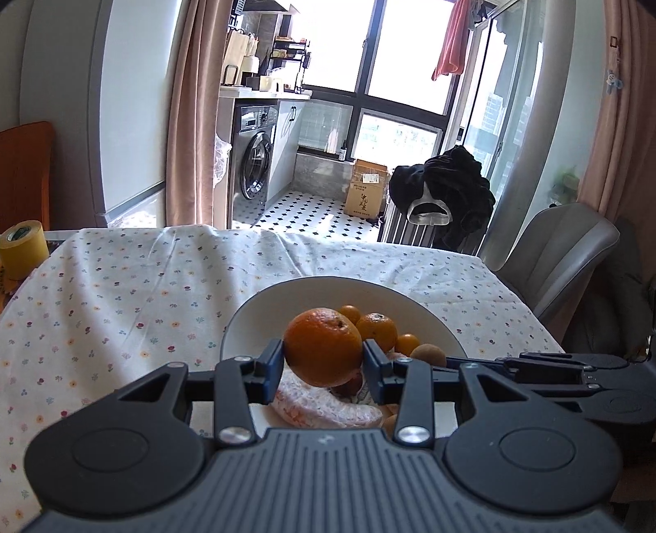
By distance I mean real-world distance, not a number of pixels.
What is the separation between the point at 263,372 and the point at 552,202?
1425 mm

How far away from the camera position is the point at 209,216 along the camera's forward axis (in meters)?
1.268

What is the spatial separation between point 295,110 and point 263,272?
88.30 inches

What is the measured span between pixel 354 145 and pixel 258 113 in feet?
4.132

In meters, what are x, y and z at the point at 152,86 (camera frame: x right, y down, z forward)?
(-0.549, -0.597, 0.724)

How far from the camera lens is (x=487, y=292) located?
1.387 ft

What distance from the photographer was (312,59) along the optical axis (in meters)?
2.259

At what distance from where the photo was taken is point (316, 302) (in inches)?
11.62

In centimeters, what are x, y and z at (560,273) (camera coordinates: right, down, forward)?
(78.2, -0.1, 78.4)

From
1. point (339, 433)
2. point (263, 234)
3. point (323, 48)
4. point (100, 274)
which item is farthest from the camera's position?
point (323, 48)

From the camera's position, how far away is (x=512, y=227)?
1.120m

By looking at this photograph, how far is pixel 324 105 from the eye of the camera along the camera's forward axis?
2471 mm

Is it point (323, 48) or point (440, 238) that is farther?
point (323, 48)

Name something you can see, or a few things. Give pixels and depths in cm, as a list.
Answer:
- large orange (323,347): 13.4 cm

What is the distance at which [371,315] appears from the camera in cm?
27.1

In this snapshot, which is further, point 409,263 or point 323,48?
point 323,48

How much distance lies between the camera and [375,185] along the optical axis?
236.4cm

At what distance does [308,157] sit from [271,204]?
2.142 ft
